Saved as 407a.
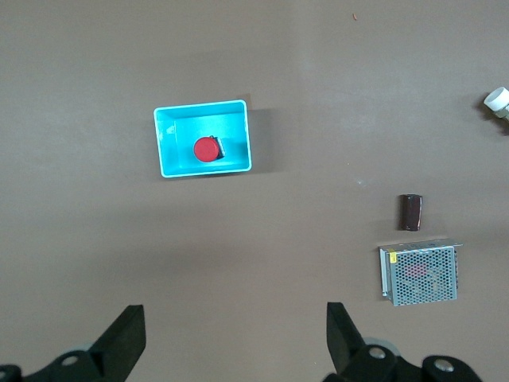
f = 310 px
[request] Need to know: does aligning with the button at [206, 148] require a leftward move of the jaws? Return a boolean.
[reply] True
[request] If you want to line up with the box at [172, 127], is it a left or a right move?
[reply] Left.
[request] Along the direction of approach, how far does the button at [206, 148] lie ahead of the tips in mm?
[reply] Around 320 millimetres.
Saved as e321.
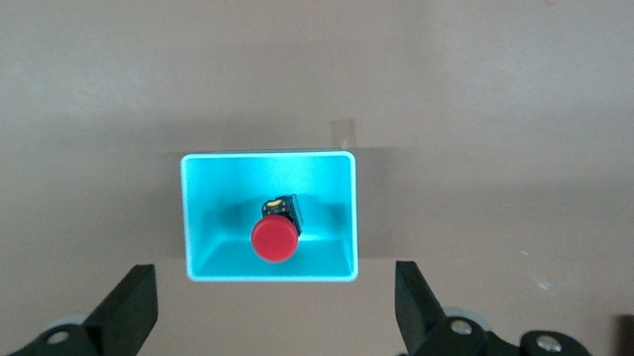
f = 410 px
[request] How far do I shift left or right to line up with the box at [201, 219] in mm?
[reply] Left by 82 millimetres.
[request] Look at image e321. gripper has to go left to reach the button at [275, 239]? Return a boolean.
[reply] True
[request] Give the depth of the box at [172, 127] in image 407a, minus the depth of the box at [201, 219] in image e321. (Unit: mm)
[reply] 167 millimetres.
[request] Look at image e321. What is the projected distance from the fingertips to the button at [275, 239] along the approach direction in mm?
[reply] Around 159 millimetres.
